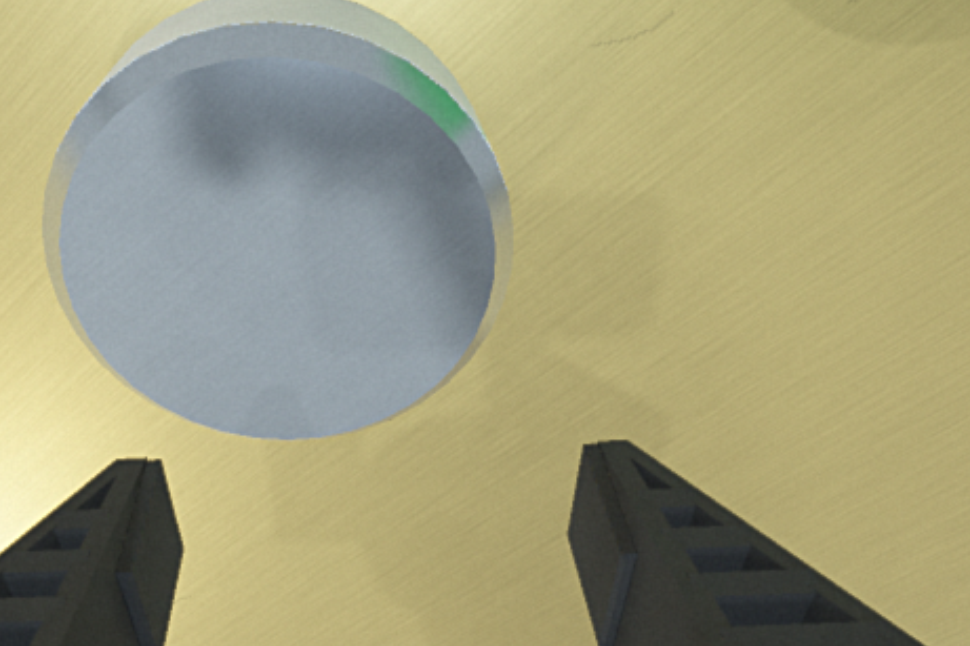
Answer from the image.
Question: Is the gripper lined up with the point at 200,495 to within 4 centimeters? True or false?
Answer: false

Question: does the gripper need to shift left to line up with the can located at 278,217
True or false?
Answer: true

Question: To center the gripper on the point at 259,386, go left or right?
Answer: left

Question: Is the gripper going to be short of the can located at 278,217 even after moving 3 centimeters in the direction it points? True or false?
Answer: true

